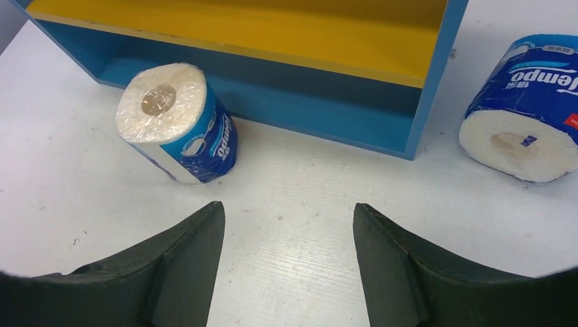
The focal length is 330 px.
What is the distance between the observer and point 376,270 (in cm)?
11.0

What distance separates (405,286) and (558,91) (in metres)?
0.30

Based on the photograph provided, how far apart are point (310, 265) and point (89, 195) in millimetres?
317

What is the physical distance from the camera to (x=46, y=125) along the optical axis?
20.53 inches

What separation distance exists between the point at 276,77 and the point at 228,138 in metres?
0.13

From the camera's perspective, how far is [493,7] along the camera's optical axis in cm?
46.4

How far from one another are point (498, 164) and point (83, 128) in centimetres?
56.9

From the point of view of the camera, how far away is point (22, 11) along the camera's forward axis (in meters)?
0.42

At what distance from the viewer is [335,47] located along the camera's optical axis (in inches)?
11.60

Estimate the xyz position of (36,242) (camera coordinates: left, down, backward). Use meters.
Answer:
(0.332, 0.104, -0.428)

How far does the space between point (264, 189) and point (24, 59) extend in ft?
1.81

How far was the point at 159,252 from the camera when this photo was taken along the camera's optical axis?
0.09 m

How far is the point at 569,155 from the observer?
27.9 centimetres

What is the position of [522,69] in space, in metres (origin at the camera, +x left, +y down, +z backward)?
(-0.220, -0.088, -0.301)

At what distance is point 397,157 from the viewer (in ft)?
1.28

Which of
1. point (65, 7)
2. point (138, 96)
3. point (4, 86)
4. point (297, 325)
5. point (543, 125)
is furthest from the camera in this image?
point (4, 86)

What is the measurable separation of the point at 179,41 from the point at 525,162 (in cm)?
37.7

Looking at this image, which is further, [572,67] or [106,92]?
[106,92]

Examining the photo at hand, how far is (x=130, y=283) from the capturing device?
6.4 centimetres

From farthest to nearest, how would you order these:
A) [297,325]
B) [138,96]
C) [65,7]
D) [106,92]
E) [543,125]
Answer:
1. [106,92]
2. [65,7]
3. [138,96]
4. [297,325]
5. [543,125]

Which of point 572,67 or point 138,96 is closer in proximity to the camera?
point 572,67

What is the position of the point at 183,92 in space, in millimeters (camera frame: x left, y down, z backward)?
(112, -75, -348)

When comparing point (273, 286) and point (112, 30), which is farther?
point (112, 30)
